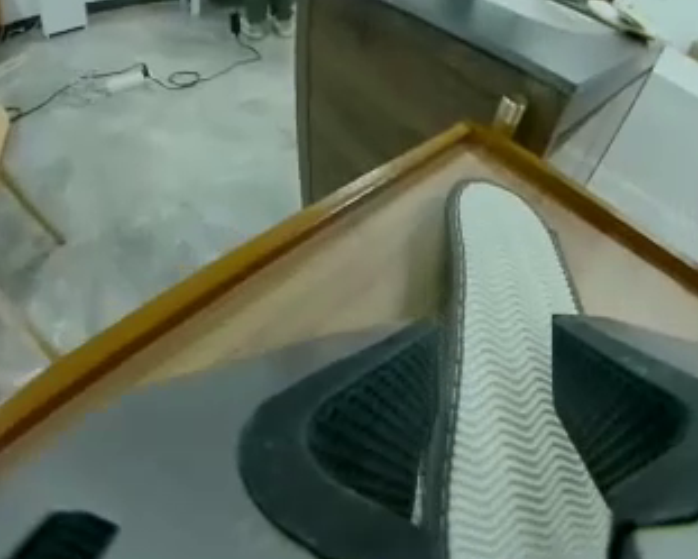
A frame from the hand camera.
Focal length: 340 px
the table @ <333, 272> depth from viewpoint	8.0 inches.
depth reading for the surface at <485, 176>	9.7 inches.
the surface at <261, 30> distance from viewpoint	69.8 inches.
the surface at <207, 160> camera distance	47.5 inches.
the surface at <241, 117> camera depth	53.0 inches.
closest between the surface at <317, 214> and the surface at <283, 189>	The surface at <317, 214>.
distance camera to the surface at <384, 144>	17.9 inches.
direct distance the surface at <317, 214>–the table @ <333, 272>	1.4 inches.
